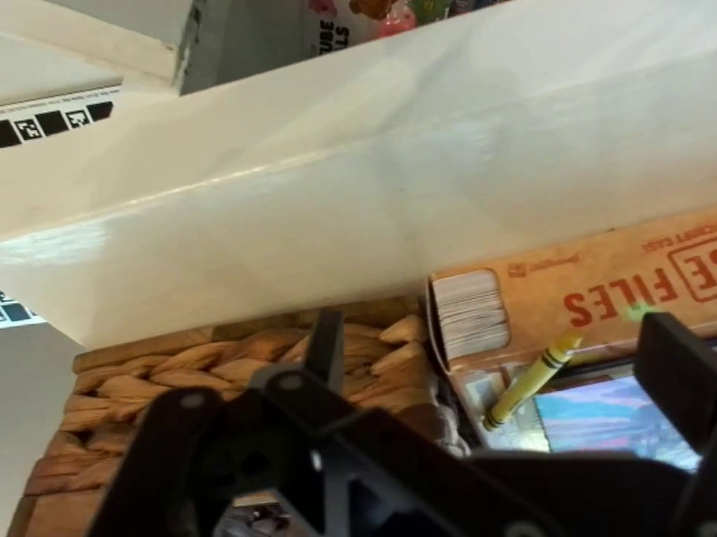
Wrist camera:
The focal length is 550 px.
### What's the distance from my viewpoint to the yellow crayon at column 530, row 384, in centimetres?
22.5 centimetres

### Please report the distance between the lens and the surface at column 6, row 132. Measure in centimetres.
42.4 centimetres

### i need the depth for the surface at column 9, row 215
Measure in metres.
0.232 metres

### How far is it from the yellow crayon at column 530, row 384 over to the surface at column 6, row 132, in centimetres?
41.7 centimetres

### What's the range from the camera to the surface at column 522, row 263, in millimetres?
243 millimetres

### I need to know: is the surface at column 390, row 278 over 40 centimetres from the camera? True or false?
False

